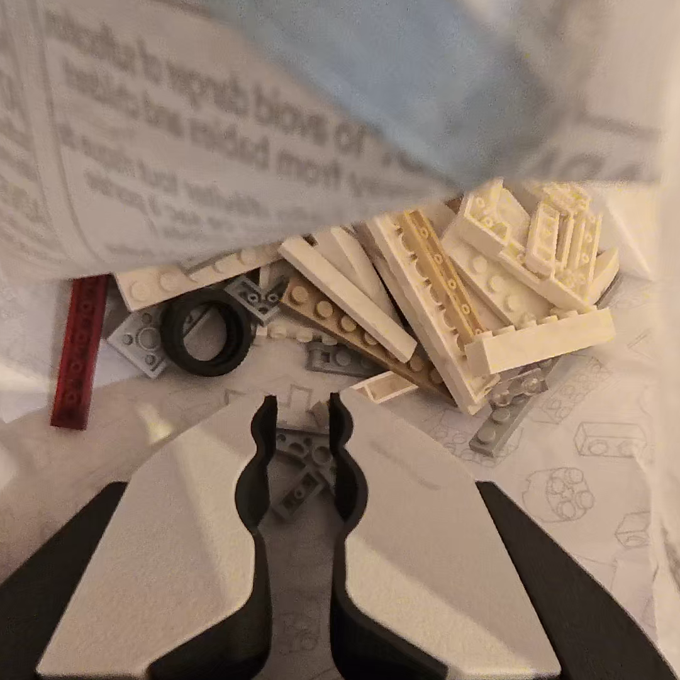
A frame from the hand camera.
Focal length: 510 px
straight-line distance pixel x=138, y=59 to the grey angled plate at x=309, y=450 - 117 millimeters
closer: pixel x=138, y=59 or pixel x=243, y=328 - pixel x=138, y=59
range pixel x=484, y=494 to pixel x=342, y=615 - 37 millimeters
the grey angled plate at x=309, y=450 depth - 147 millimeters
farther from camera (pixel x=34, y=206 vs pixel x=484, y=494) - pixel x=484, y=494
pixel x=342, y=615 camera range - 66 millimeters
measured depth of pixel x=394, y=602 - 67 millimeters
